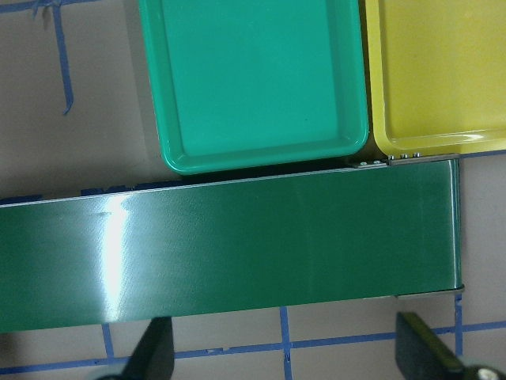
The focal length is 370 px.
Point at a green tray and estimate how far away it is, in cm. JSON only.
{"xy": [258, 82], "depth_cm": 45.7}
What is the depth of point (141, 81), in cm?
46.2
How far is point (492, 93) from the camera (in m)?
0.456
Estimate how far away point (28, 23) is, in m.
0.453
